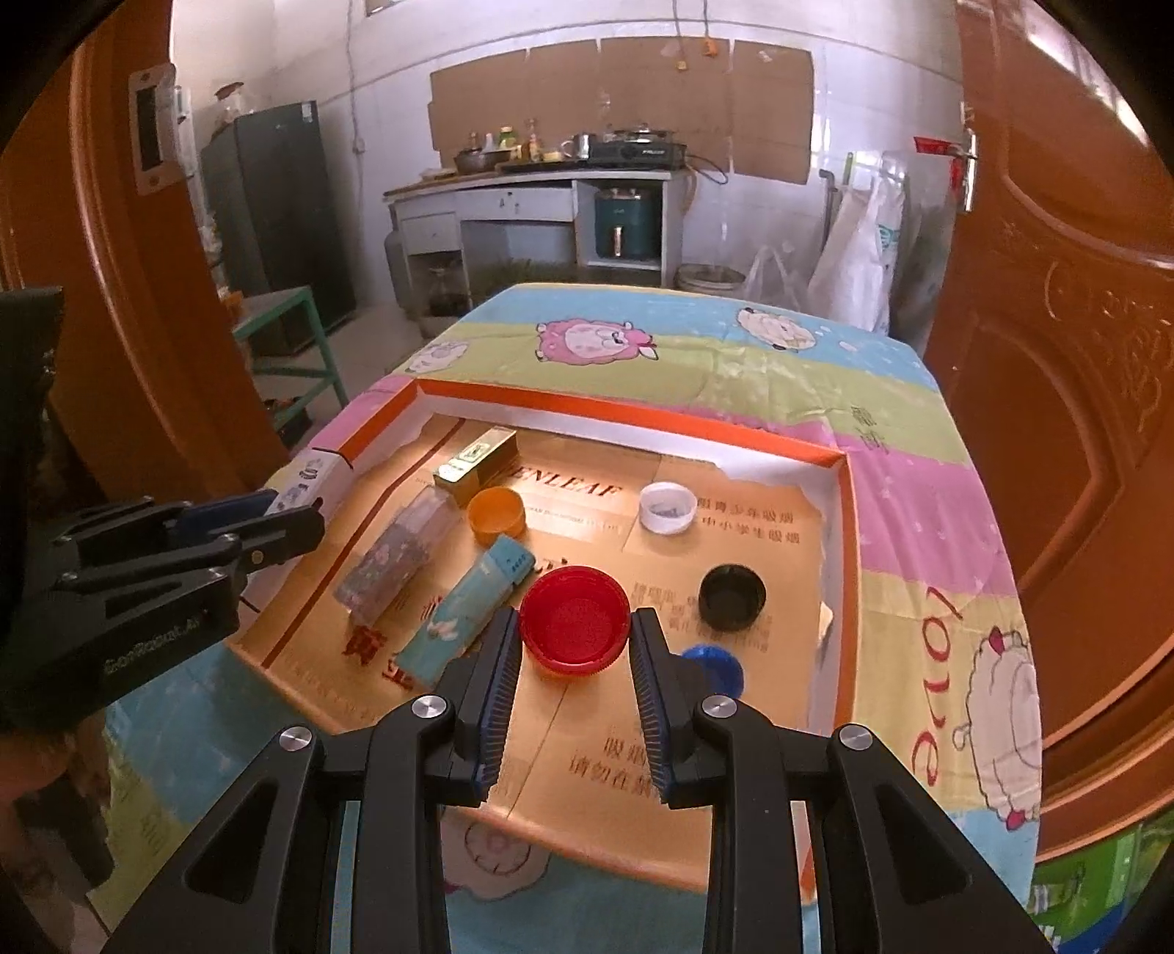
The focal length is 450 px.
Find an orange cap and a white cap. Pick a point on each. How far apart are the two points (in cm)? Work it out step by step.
Orange cap: pixel (497, 514), depth ~ 23.3 cm
White cap: pixel (666, 507), depth ~ 23.4 cm
Gap in the image plane ~ 8.8 cm
Depth gap = 23.4 - 23.3 = 0.1 cm
Total distance = sqrt(gap in the image plane**2 + depth gap**2) = sqrt(8.8**2 + 0.1**2) = 8.8 cm
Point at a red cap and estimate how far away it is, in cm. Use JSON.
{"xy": [574, 610], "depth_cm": 12.7}
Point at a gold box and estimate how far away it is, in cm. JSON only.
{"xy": [478, 459], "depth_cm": 25.8}
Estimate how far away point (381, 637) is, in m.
0.201
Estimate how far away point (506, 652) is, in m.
0.101
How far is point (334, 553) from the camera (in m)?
0.238
